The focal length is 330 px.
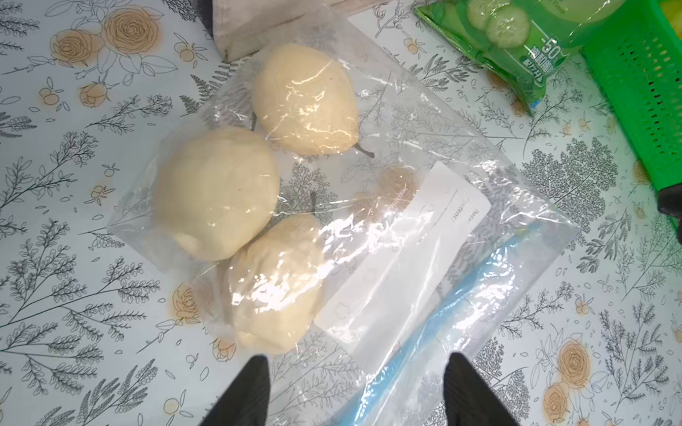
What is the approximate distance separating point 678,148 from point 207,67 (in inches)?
19.25

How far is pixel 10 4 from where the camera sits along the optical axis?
241 millimetres

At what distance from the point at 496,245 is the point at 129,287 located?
0.31 m

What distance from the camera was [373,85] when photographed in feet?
1.02

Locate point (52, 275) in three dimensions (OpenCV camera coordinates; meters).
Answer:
(-0.191, 0.037, 0.231)

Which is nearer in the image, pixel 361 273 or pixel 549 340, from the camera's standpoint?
pixel 361 273

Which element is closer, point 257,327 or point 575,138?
point 257,327

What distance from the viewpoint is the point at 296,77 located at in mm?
228

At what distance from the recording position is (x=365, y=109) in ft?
1.00

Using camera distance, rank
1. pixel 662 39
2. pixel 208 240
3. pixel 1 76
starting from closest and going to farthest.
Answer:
pixel 208 240, pixel 1 76, pixel 662 39

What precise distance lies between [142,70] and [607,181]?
1.596ft

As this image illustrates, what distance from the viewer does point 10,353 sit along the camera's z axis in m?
0.22

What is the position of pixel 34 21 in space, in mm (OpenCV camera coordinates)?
(-227, -134, 244)

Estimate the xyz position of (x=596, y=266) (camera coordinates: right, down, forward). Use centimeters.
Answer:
(27.5, 5.3, 35.5)

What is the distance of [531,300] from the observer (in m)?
0.33

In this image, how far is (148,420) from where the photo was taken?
0.779ft

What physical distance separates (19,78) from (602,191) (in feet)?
1.81

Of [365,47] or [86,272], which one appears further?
[365,47]

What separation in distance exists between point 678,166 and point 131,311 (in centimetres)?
54.8

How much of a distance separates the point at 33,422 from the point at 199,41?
0.881ft

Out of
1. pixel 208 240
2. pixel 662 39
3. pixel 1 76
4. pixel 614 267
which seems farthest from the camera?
pixel 614 267

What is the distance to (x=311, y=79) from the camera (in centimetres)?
23.0

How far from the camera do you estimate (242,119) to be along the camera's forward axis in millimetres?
274
